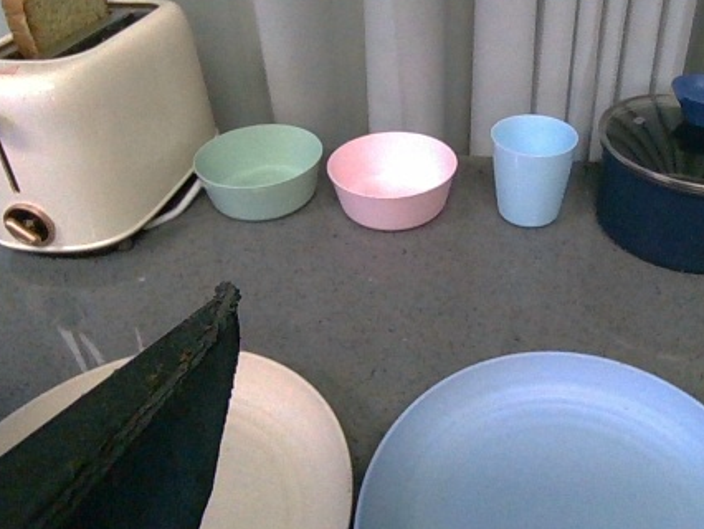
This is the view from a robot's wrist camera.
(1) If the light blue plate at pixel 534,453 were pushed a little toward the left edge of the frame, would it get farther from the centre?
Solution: no
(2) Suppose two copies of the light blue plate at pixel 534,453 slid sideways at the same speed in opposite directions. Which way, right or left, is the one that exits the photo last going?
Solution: left
